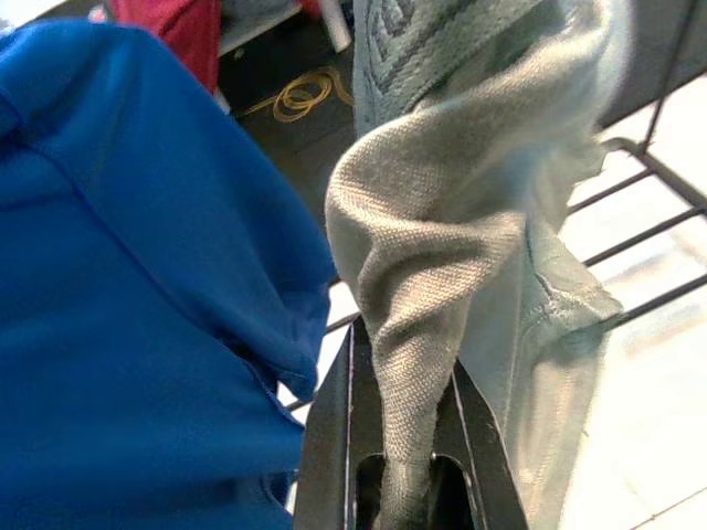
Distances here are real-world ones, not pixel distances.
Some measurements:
dist the spot at pixel (351,263) to the spot at pixel (639,457)	31 inches
dist the spot at pixel (616,77) to the spot at pixel (557,327)	3 inches
dist the spot at pixel (654,348) to the spot at pixel (330,500)	33 inches
sensor-to-spot at pixel (472,95) distance	3 inches
the spot at pixel (654,348) distance from lens	28 inches
the spot at pixel (639,457)-the spot at pixel (557,327) closer to camera	The spot at pixel (557,327)
